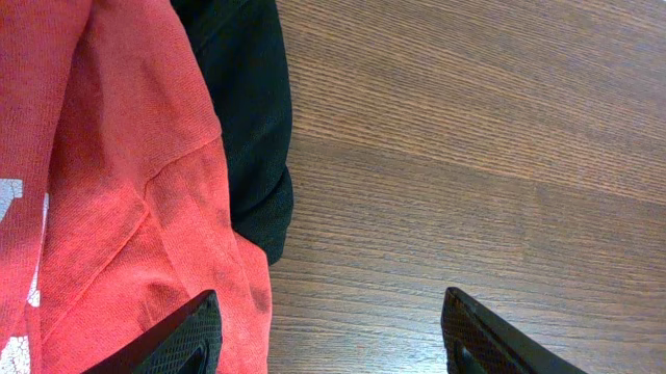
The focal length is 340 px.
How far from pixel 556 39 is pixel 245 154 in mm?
215

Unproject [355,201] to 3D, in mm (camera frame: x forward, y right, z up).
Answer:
(185, 12, -7)

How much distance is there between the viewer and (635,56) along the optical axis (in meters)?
0.237

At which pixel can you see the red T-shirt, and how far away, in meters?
(105, 187), 0.132 meters

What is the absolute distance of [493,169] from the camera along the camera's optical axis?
207 mm

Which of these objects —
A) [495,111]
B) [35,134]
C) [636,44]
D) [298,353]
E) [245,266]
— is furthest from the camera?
[636,44]

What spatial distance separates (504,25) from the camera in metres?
0.210

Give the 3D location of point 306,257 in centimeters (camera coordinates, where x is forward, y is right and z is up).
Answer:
(17.8, -1.4, -3.7)

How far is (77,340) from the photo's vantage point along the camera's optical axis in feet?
0.426

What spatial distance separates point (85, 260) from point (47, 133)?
0.160ft

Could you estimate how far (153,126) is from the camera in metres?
0.123

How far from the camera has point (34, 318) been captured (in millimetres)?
119

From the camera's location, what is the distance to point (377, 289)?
187 mm

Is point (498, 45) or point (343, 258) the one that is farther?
point (498, 45)

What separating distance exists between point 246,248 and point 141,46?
0.092 metres

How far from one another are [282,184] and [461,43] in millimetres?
139

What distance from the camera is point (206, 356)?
0.280 feet

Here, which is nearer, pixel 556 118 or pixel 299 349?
pixel 299 349
